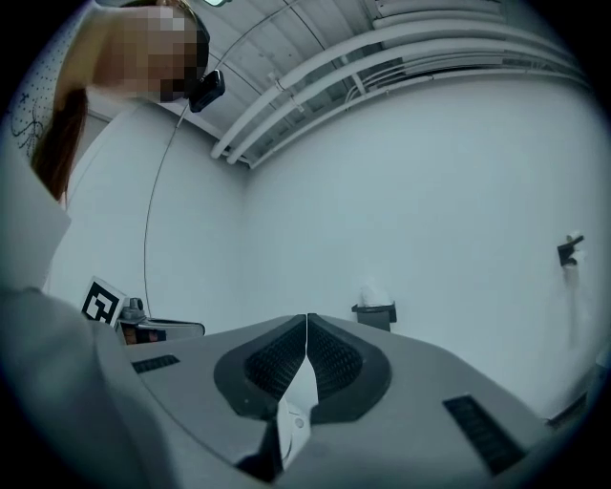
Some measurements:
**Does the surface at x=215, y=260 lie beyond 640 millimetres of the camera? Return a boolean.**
true

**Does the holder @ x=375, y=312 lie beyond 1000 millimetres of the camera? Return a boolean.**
false

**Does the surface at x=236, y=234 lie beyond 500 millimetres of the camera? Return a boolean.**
true

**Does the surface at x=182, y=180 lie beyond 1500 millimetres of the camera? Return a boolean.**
false

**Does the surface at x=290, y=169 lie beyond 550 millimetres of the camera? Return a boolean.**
true

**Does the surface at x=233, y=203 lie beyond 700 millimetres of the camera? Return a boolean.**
true

